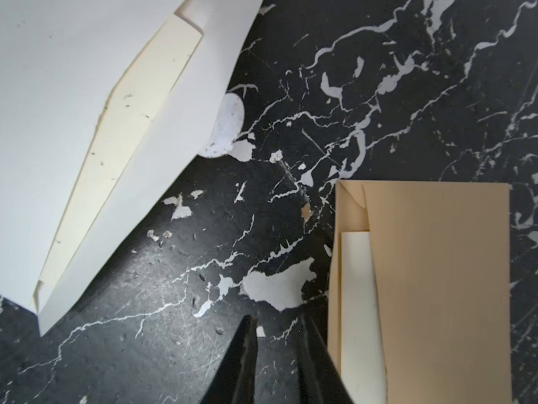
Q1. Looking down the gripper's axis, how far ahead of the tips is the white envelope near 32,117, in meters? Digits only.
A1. 0.054

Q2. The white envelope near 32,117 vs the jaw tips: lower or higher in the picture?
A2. higher

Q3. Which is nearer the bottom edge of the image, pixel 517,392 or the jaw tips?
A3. pixel 517,392

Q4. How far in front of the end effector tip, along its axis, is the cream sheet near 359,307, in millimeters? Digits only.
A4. 30

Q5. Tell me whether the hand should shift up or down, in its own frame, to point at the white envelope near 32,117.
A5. up

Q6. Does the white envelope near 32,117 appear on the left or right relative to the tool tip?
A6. left

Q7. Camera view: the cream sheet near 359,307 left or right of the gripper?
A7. right

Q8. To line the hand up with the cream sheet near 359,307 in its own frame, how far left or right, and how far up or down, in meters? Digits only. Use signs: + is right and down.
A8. (0.044, 0.026)

